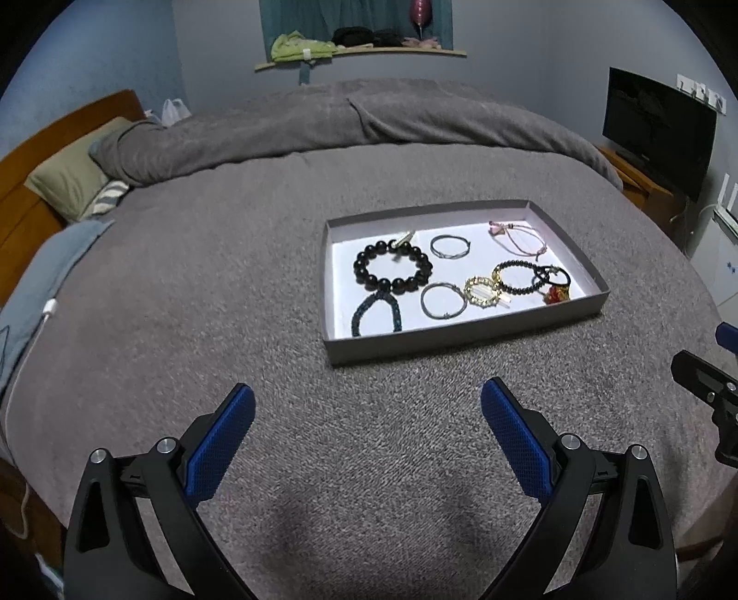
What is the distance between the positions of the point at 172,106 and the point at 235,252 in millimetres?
2068

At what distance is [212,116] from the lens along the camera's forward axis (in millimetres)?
921

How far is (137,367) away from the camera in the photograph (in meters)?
0.250

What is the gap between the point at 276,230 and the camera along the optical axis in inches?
16.09

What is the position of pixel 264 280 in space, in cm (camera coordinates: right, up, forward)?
(-12.9, 3.0, 33.2)

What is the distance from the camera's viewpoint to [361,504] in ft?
0.520

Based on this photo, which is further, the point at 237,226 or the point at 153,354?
the point at 237,226

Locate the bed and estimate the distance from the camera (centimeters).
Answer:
(185, 300), 32.3 centimeters

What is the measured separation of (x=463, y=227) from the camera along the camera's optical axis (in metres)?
0.361

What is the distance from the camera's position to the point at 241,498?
0.526 feet

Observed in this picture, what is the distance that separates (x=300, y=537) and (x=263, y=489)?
1.77 inches

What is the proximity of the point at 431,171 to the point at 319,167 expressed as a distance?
246 millimetres

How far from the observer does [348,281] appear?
31.1cm

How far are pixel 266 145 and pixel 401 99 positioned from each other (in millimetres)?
405

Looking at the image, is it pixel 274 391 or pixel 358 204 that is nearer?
pixel 274 391

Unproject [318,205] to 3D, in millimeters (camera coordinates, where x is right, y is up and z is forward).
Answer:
(-83, 165, 446)

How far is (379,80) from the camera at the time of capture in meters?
0.995

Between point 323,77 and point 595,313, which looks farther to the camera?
point 323,77
